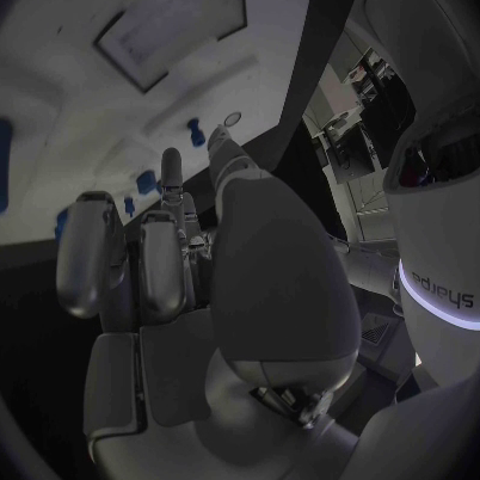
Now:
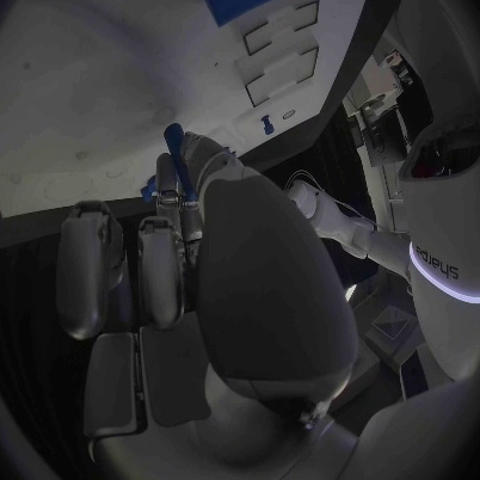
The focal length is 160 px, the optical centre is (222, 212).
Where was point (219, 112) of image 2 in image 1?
[111, 116]
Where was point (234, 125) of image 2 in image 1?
[149, 138]
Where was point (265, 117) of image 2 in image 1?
[193, 121]
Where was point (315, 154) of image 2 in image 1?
[281, 178]
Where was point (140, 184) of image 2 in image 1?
[50, 222]
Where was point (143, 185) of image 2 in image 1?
[56, 224]
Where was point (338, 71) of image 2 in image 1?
[298, 52]
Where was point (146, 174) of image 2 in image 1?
[49, 211]
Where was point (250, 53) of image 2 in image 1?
out of view
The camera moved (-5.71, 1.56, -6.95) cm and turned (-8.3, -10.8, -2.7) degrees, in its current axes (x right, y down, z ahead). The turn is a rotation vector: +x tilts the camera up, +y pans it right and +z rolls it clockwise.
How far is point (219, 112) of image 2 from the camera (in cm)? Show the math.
Same point in image 1: (111, 116)
Lens distortion: too large to triangulate
Depth by eye ≈ 16.7 cm
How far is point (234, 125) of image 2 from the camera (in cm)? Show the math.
Same point in image 1: (149, 138)
Lens distortion: too large to triangulate
Depth by eye ≈ 20.7 cm
